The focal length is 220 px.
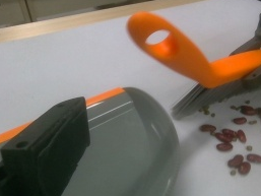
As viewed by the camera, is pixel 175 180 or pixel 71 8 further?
pixel 71 8

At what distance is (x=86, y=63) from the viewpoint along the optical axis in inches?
12.23

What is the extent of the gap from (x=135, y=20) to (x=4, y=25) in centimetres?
142.2

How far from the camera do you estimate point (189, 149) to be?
0.20 m

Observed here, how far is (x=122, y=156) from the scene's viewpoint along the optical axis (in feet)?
0.66

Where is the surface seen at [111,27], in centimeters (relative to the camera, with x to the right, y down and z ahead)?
(-3.3, -12.5, 39.6)

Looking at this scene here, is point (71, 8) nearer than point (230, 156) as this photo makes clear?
No

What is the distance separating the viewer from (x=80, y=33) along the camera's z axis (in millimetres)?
375

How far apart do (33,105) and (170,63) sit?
6.63 inches

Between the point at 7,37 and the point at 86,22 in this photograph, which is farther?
the point at 86,22

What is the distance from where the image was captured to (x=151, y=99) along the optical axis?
0.723ft

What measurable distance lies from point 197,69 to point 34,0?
143.7 cm

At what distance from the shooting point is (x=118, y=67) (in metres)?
0.30

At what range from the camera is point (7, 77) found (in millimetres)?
285

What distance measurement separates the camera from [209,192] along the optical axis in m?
0.17

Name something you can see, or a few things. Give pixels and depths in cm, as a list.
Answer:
- orange-handled brush [187, 56]: 14.5 cm
- grey dustpan [122, 143]: 20.9 cm

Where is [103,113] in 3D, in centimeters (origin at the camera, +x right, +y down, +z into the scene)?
(-2.7, 1.6, 23.5)

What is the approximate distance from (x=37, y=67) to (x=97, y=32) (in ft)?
0.41
